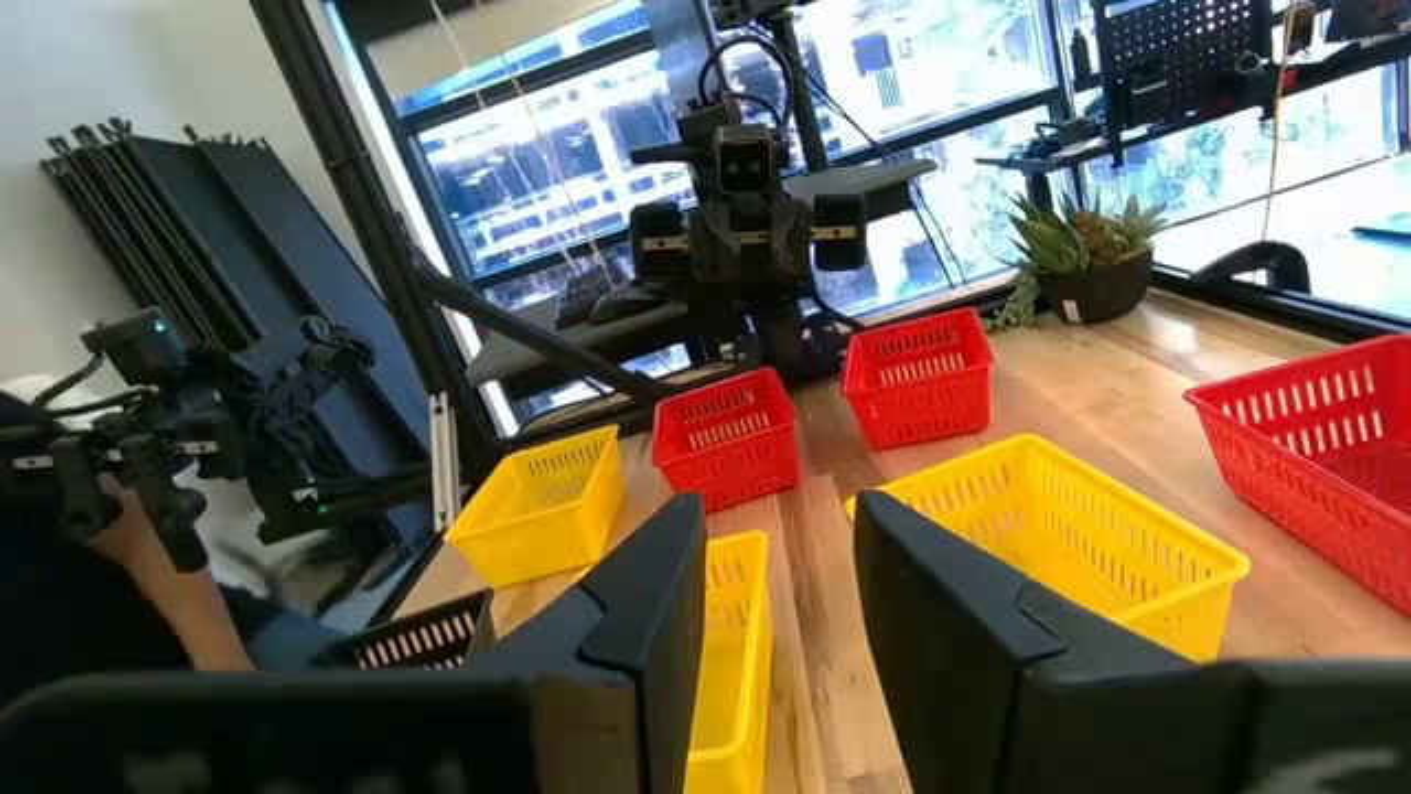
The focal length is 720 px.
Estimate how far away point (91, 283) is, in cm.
211.7
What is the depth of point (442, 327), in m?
0.74
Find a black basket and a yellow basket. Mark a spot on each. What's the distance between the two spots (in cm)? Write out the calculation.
Black basket: at (428, 640), depth: about 42.5 cm
Yellow basket: at (1114, 552), depth: about 32.9 cm
Difference in the image plane: about 36.4 cm
Depth difference = 42.5 - 32.9 = 9.6 cm
Total distance = sqrt(difference in the image plane^2 + depth difference^2) = sqrt(36.4^2 + 9.6^2) = 37.6 cm
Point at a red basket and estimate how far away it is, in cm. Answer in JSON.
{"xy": [1306, 420], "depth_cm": 37.7}
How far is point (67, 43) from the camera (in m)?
2.29
